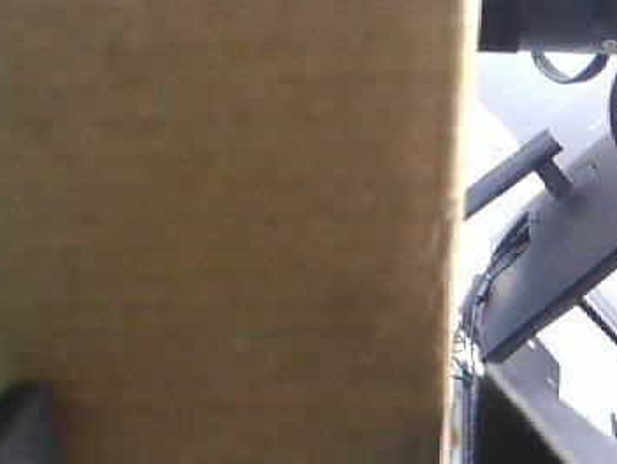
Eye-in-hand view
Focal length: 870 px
Prompt: Need depth of the spot at pixel (104, 231) from the camera. Give it in cm.
Response: 10.6 cm.

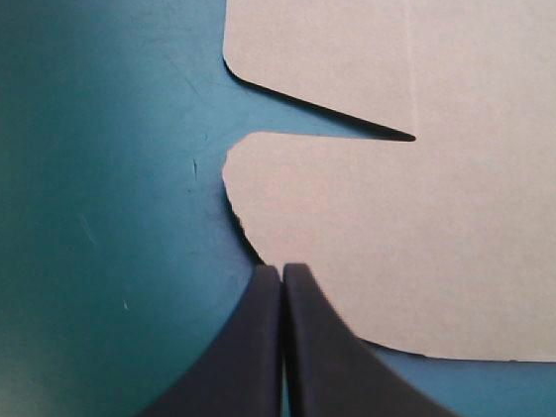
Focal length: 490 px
Prompt: Need depth of the spot at pixel (433, 194) from the camera. Give it in cm.
Response: 24.2 cm.

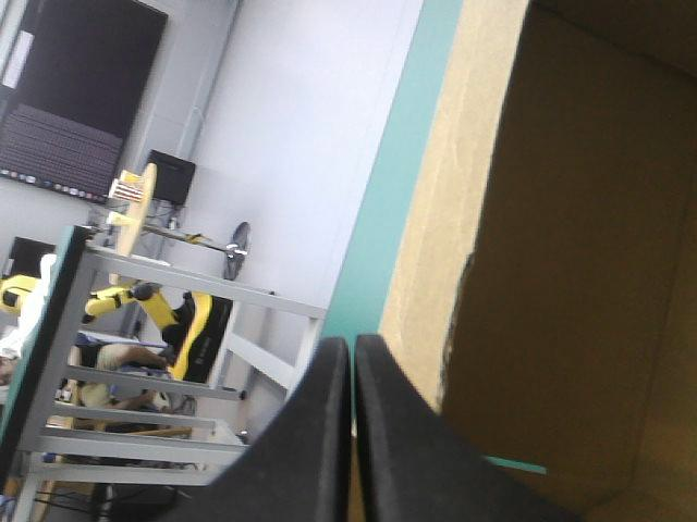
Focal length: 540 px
Prompt: Need depth of the spot at pixel (39, 58) from the camera. Give it in cm.
Response: 422.2 cm.

